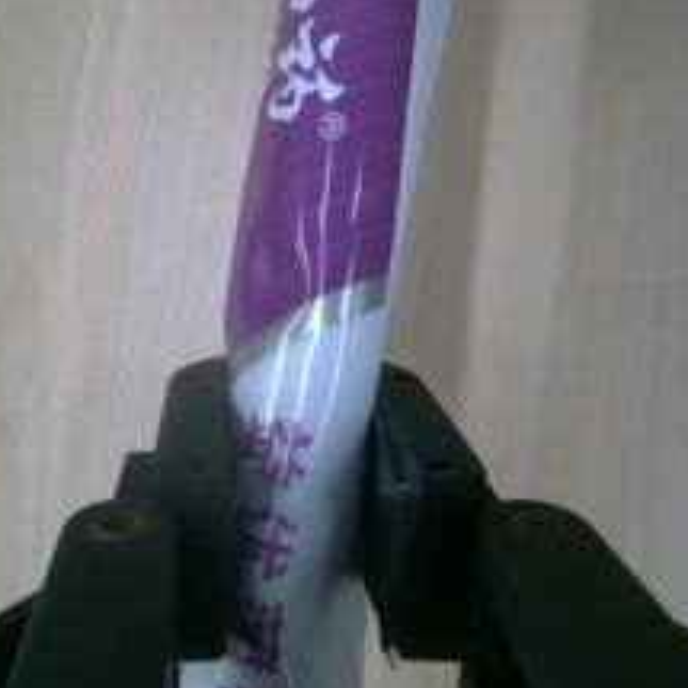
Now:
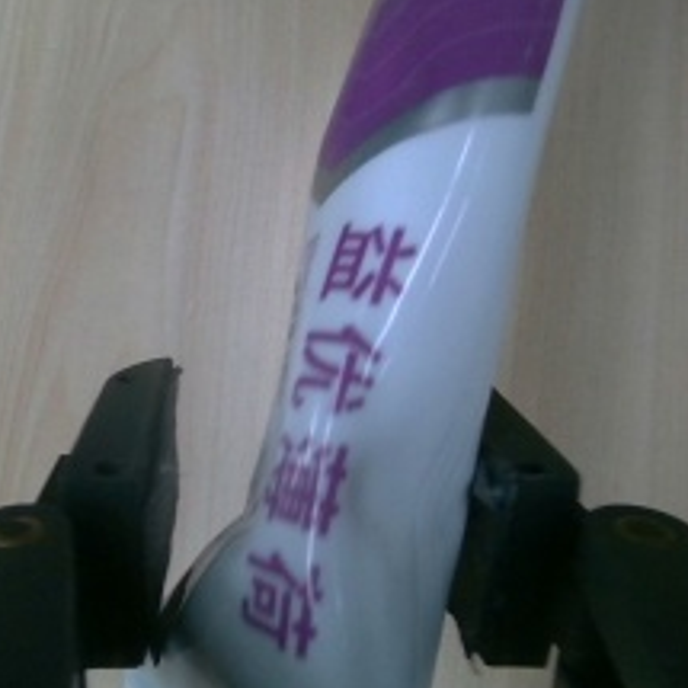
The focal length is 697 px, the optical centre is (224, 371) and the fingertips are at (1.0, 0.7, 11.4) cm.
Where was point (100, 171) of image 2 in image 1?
out of view
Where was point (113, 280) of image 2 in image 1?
[8, 194]
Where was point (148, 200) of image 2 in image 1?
[48, 107]
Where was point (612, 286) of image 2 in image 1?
[519, 231]
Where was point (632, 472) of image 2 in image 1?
[523, 415]
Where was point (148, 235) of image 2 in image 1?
[47, 146]
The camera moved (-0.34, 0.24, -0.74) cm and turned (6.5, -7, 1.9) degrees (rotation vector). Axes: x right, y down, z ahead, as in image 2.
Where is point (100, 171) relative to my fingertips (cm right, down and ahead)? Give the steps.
Same point in image 1: out of view, so can't triangulate
Depth by eye: about 20.7 cm
Right of the camera = (x - centre x) * depth / focal length = (100 - 224) * 20.7 / 697 = -3.7 cm
Down from the camera = (y - centre y) * depth / focal length = (171 - 371) * 20.7 / 697 = -5.9 cm
From the fingertips = (right, down, depth) - fingertips = (-3.7, -5.9, 20.7) - (1.0, 0.7, 11.4) = (-4.7, -6.6, 9.3) cm
Between the fingers? no
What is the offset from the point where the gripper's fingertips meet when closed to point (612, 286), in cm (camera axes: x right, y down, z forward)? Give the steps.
Same point in image 1: (519, 231)
Lens distortion: small
Corrected for the turn = (519, 231) rotated by (-6.5, 7, -1.9) degrees = (615, 294)
Disparity in y = 294 - 286 = 8 px, too small to triangulate
Depth by eye: about 16.2 cm
Right of the camera = (x - centre x) * depth / focal length = (612 - 224) * 16.2 / 697 = 9.0 cm
Down from the camera = (y - centre y) * depth / focal length = (286 - 371) * 16.2 / 697 = -2.0 cm
From the fingertips = (right, down, depth) - fingertips = (9.0, -2.0, 16.2) - (1.0, 0.7, 11.4) = (8.0, -2.7, 4.8) cm
Between the fingers? no
